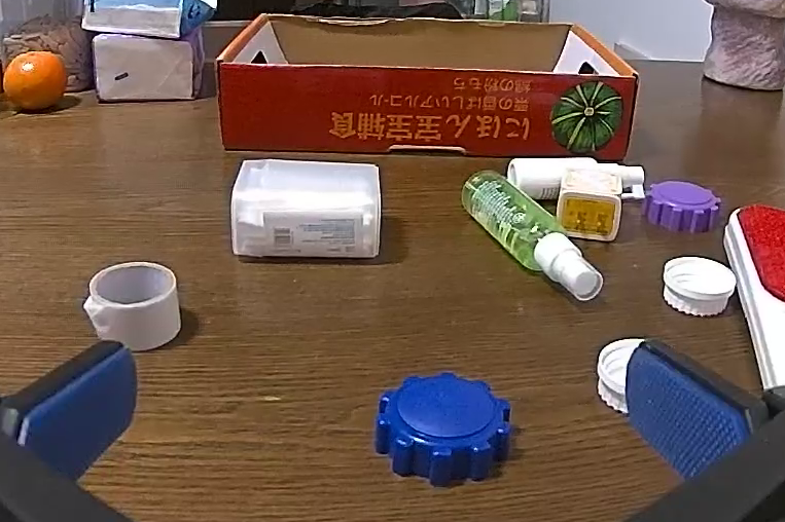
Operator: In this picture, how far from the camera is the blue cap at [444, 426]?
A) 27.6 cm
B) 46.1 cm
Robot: A)
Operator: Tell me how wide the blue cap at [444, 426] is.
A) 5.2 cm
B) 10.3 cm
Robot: A)
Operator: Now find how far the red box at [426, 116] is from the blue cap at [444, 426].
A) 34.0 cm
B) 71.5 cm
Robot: A)
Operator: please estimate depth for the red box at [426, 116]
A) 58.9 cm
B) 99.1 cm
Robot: A)
